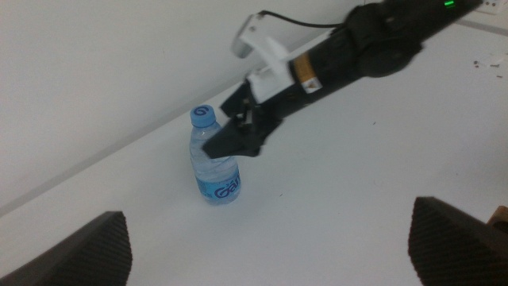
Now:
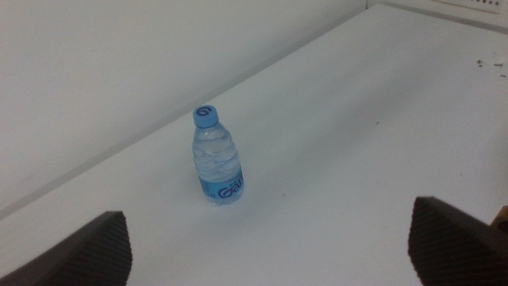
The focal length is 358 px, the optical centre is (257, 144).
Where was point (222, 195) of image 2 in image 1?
[219, 195]
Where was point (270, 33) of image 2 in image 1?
[268, 33]
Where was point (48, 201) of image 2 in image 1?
[44, 200]
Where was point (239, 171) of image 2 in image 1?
[236, 172]
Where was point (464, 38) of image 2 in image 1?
[461, 39]
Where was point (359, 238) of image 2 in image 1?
[356, 238]
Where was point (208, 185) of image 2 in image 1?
[205, 185]
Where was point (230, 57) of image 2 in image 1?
[228, 57]
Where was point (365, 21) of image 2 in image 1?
hidden
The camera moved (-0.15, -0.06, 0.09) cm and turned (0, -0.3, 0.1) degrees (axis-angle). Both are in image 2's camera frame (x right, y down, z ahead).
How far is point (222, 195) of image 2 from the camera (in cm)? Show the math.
Match in image 1: (219, 195)
Lens distortion: small
Without the rotation = (219, 195) rotated by (0, 0.3, -0.1) degrees = (221, 195)
Disparity in x = 221 - 222 = -1 px, too small to triangulate
Depth by eye: about 53.3 cm
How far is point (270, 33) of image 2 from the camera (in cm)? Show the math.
Match in image 1: (268, 33)
Lens distortion: small
Without the rotation = (268, 33) rotated by (0, 0.3, -0.1) degrees = (270, 33)
Disparity in x = 270 - 270 = 0 px, too small to triangulate
Depth by eye: about 82.8 cm
